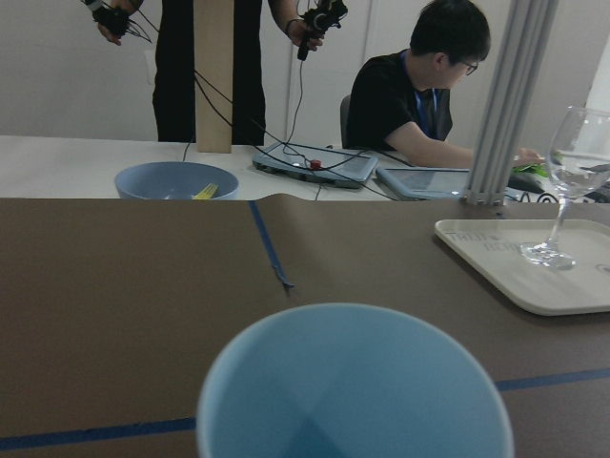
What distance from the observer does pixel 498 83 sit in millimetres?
668

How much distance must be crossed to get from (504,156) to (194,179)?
1.746 feet

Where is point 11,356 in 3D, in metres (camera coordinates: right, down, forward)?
(-0.225, 0.095, 0.338)

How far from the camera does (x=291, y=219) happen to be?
617mm

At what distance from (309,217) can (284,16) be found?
108.4 cm

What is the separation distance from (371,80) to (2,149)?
1002mm

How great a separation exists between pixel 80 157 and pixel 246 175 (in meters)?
0.40

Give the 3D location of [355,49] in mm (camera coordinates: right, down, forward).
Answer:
(277, -1021, 2482)

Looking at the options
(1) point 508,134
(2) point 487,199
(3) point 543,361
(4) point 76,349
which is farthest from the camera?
(2) point 487,199

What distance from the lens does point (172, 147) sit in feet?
3.98

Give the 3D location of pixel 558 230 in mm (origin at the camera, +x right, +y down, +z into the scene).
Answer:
(328, -2, 576)

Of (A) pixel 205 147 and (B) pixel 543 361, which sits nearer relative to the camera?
(B) pixel 543 361

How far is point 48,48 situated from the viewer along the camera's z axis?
209.6 cm

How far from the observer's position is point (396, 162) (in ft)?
4.21

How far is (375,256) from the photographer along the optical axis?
0.55 metres

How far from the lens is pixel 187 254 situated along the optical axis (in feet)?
1.66

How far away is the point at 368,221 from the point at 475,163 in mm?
228

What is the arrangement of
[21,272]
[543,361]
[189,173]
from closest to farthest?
1. [543,361]
2. [21,272]
3. [189,173]

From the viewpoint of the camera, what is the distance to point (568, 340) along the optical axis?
0.43 metres

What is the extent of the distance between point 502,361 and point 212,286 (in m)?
0.28

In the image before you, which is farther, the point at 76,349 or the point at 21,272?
the point at 21,272

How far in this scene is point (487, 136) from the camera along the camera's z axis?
0.70 m

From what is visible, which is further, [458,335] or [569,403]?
[458,335]
